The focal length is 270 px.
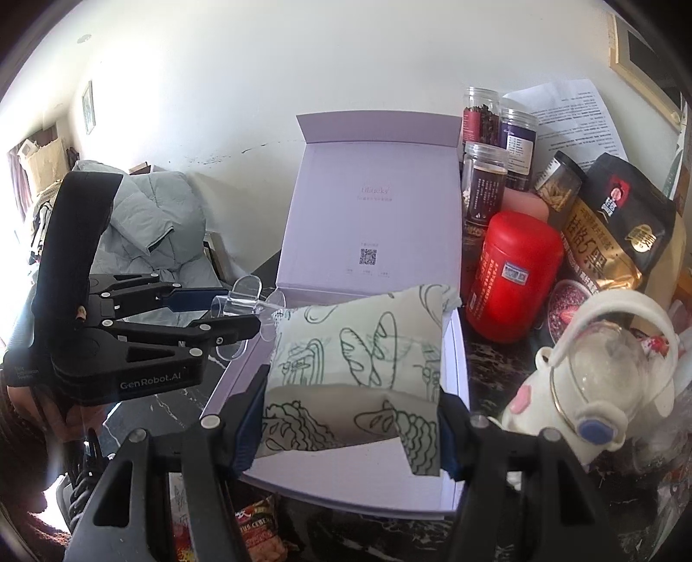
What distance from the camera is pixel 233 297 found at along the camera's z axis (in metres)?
0.207

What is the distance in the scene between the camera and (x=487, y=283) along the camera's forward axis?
0.929ft

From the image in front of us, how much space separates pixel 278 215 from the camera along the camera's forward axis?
670mm

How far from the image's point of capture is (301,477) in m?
0.203

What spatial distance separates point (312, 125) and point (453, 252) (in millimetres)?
260

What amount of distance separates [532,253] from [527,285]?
1.49 inches

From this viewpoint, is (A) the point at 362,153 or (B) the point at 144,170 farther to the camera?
(B) the point at 144,170

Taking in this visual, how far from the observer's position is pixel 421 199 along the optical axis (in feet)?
1.012

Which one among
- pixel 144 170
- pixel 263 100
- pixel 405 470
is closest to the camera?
pixel 405 470

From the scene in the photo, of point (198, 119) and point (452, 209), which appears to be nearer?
point (452, 209)

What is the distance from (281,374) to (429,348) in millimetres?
51

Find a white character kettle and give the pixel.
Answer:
(606, 381)

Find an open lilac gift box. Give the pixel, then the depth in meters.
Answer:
[456, 346], 0.259 meters

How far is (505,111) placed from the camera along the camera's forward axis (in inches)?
9.84

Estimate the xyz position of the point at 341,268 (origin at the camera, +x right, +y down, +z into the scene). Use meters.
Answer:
(-0.003, -0.037, 0.317)

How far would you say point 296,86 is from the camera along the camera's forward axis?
426 millimetres

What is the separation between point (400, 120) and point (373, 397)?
13.69 inches

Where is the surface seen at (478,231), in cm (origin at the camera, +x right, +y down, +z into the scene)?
(17.4, -8.8, 30.5)

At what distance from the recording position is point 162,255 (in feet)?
2.214
